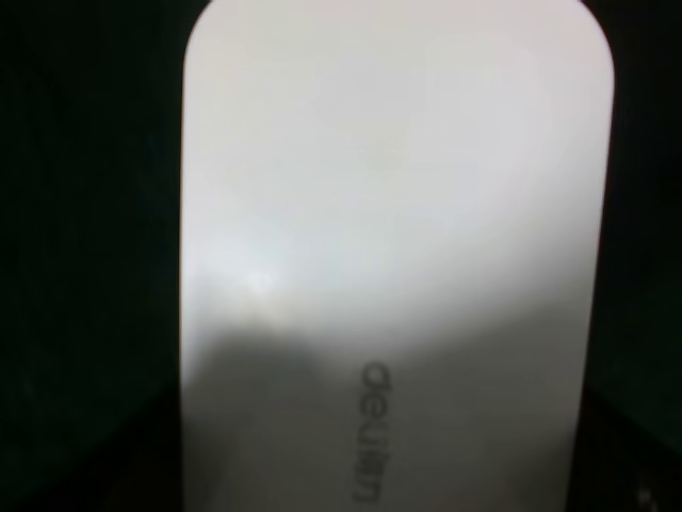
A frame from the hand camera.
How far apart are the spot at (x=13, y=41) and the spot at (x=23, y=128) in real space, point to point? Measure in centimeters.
2.5
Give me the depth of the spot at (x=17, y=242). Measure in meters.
0.208
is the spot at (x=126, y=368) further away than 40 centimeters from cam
no
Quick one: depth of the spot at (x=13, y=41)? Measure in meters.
0.185
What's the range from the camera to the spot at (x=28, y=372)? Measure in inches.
8.9
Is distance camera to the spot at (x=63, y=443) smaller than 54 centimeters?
yes
